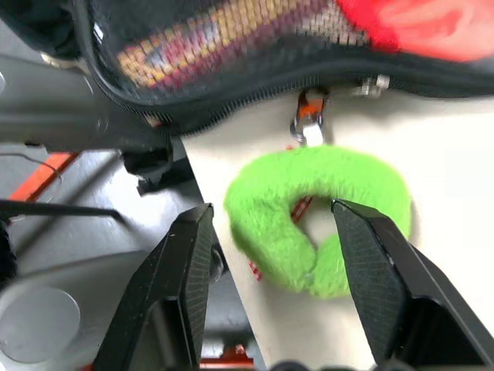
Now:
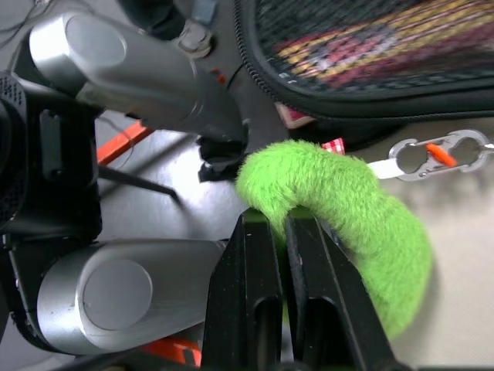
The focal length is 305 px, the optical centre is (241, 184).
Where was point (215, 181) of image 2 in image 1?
[155, 191]
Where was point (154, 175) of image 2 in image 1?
[92, 199]
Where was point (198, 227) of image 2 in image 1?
[149, 242]
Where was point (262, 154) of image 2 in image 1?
moved
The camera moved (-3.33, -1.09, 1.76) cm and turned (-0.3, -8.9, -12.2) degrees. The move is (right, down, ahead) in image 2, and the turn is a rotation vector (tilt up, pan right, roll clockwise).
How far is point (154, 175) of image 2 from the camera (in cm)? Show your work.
Same point in image 1: (92, 199)
Lens distortion: small
Without the rotation = (92, 199) rotated by (0.3, 8.9, 12.2) degrees = (147, 171)
Shift in x = 147 − 154 = -7 px, too small to triangulate
Estimated depth ≈ 98.2 cm
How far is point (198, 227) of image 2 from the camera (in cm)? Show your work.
Same point in image 1: (149, 242)
Lens distortion: small
Without the rotation = (149, 242) rotated by (0.3, 8.9, 12.2) degrees = (189, 223)
Shift in x = 189 − 198 = -9 px, too small to triangulate
Estimated depth ≈ 92.8 cm
